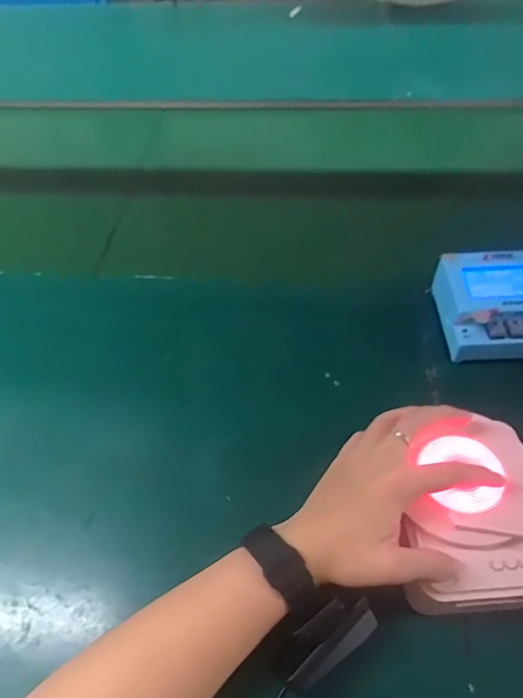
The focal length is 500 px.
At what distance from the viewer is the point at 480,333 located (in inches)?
17.62

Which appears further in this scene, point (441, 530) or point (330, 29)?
point (330, 29)

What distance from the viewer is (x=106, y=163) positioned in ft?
4.84

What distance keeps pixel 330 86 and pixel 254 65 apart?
0.658 ft

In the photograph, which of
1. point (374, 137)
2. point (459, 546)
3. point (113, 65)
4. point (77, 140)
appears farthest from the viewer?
point (77, 140)

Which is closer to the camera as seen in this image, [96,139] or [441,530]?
[441,530]

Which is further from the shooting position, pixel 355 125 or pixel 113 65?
pixel 113 65

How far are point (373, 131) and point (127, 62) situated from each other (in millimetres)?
650

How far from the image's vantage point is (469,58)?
1.12 metres

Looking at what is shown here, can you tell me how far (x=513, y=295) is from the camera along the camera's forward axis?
0.45 metres

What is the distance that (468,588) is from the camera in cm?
29.6

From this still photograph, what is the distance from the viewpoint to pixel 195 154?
1.34m

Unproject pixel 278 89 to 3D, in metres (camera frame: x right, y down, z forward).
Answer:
(0.042, -0.612, 1.290)

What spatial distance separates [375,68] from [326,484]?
3.428 ft

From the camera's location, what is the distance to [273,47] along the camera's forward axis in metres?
1.24

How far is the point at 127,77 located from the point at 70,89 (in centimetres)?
16.3

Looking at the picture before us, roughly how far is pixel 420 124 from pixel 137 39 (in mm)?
728

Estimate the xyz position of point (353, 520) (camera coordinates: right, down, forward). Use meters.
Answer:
(0.057, 0.107, 0.302)

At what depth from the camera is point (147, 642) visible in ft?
0.97

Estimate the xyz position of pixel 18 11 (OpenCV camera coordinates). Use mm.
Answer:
(-583, -798, 1311)

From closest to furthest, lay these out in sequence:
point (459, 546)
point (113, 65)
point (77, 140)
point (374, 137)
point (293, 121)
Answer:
point (459, 546)
point (374, 137)
point (293, 121)
point (113, 65)
point (77, 140)

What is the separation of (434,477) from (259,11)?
121.2cm

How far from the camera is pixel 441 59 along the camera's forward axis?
115.1 centimetres
